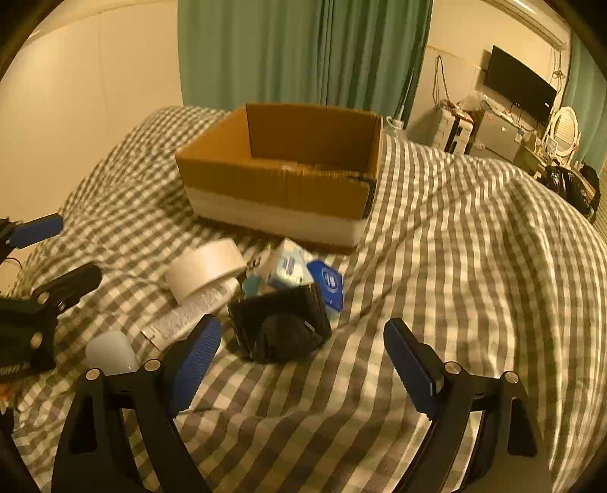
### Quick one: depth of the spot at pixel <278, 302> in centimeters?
approximately 16.9cm

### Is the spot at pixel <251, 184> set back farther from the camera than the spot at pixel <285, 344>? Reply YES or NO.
YES

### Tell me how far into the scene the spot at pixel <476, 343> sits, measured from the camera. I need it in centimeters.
approximately 12.7cm

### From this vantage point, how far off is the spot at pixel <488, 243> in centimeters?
approximately 20.6cm

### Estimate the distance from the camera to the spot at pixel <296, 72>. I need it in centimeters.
approximately 142.1cm

